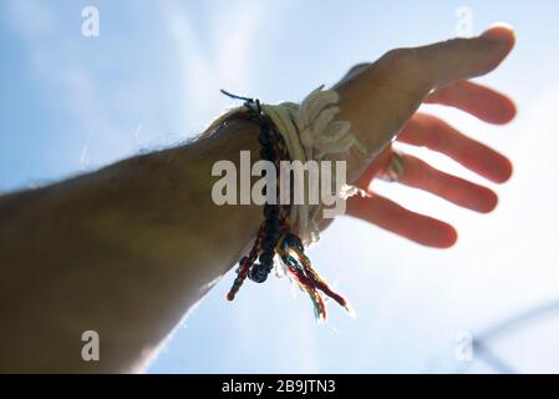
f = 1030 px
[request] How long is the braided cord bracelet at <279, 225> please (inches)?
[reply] 4
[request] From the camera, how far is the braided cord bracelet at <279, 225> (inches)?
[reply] 17
